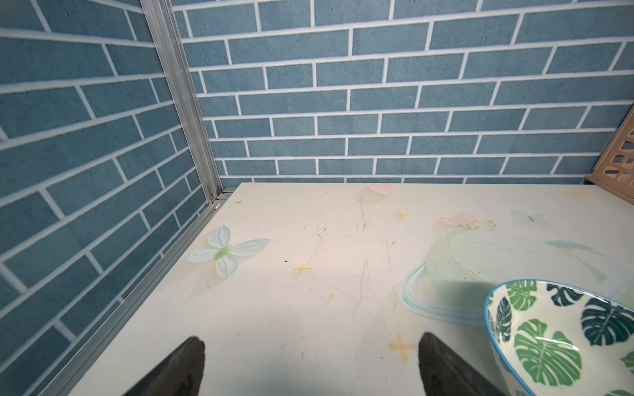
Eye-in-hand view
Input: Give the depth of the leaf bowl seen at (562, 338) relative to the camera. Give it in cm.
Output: approx. 19.4 cm
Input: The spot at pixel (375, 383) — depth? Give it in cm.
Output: approx. 18.0 cm
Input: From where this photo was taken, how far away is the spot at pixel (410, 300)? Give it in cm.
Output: approx. 23.8 cm
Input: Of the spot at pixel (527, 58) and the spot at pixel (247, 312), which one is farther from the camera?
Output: the spot at pixel (527, 58)
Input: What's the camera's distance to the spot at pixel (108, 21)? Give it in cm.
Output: approx. 30.3 cm
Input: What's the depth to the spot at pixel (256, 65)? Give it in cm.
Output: approx. 41.5 cm
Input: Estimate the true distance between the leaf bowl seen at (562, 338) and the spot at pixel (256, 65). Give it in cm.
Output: approx. 53.1 cm
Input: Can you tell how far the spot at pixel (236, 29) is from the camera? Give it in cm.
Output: approx. 39.1 cm
